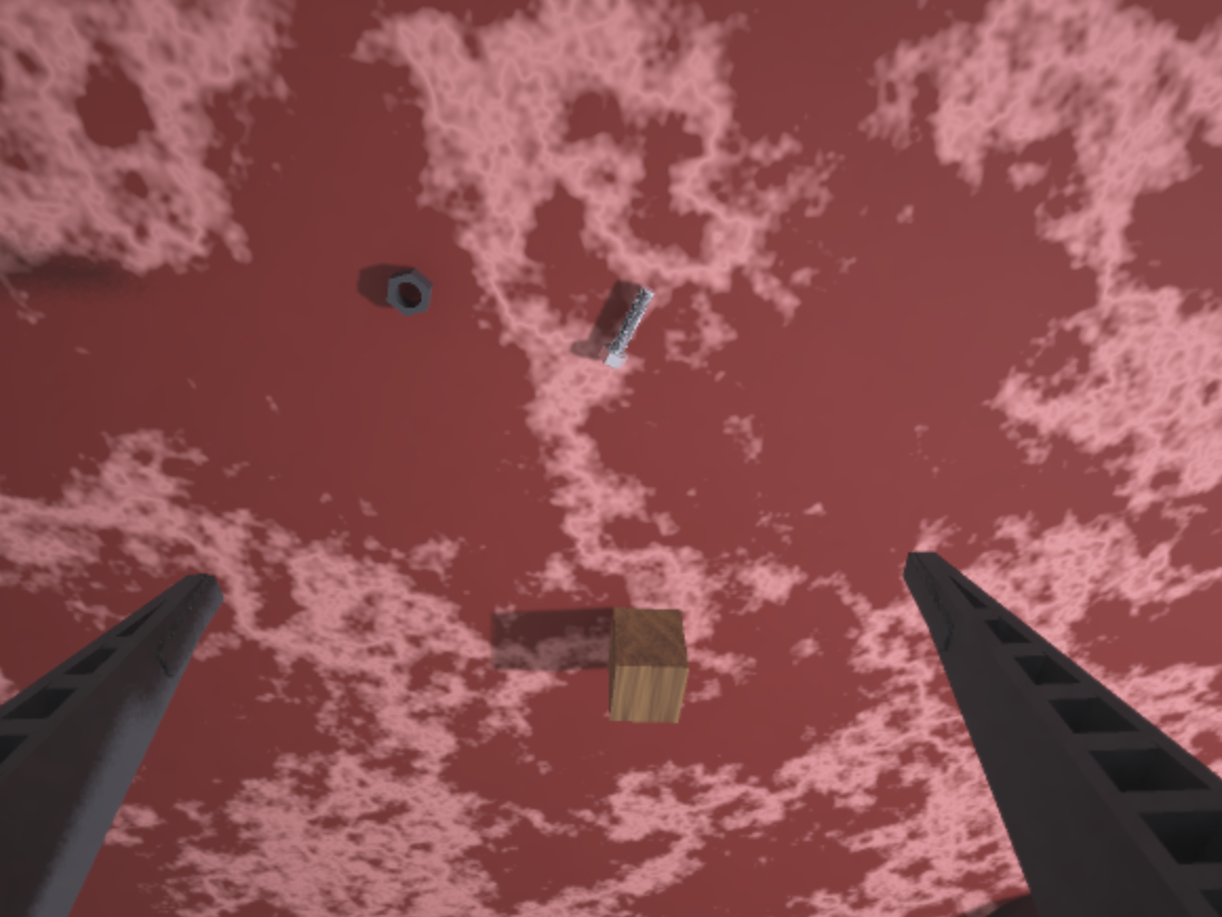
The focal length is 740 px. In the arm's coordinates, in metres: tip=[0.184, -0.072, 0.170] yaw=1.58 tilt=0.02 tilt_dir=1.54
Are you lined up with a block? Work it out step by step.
Block: pixel (647, 665)
Where the gripper would land: (574, 339)
Gap right in the image ≈ 0.017 m
Gap up in the image ≈ -0.096 m
Image right, in the arm's axes = (cos(yaw), sin(yaw)) = (cos(1.58), sin(1.58)) = (-0.009, 1.000)
Image up, in the arm's axes = (-sin(yaw), cos(yaw)) = (-1.000, -0.009)
Move = gap right · image right + gap up · image up = 0.017 · (-0.009, 1.000) + (-0.096) · (-1.000, -0.009) = (0.096, 0.018) m
Target = tip + move = (0.184, -0.072) + (0.096, 0.018) = (0.280, -0.054) m
Length of the move = √(0.096² + 0.018²) = 0.098 m
Lined up (within 0.02 m)? 0.098 ≥ 0.02, so no
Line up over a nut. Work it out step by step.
Nut: pixel (403, 302)
Where the gripper would land: (574, 339)
Gap right in the image ≈ -0.042 m
Gap up in the image ≈ 0.012 m
Image right, in the arm's axes = (cos(yaw), sin(yaw)) = (cos(1.58), sin(1.58)) = (-0.009, 1.000)
Image up, in the arm's axes = (-sin(yaw), cos(yaw)) = (-1.000, -0.009)
Move = gap right · image right + gap up · image up = -0.042 · (-0.009, 1.000) + 0.012 · (-1.000, -0.009) = (-0.012, -0.042) m
Target = tip + move = (0.184, -0.072) + (-0.012, -0.042) = (0.172, -0.114) m
Length of the move = √((-0.012)² + (-0.042)²) = 0.044 m
Lined up to begin with (within 0.02 m)? 0.044 ≥ 0.02, so no
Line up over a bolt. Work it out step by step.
Bolt: pixel (626, 329)
Where the gripper would land: (574, 339)
Gap right in the image ≈ 0.013 m
Gap up in the image ≈ 0.004 m
Image right, in the arm's axes = (cos(yaw), sin(yaw)) = (cos(1.58), sin(1.58)) = (-0.009, 1.000)
Image up, in the arm's axes = (-sin(yaw), cos(yaw)) = (-1.000, -0.009)
Move = gap right · image right + gap up · image up = 0.013 · (-0.009, 1.000) + 0.004 · (-1.000, -0.009) = (-0.004, 0.013) m
Target = tip + move = (0.184, -0.072) + (-0.004, 0.013) = (0.180, -0.059) m
Length of the move = √((-0.004)² + 0.013²) = 0.014 m
Lined up to begin with (within 0.02 m)? 0.014 < 0.02, so yes
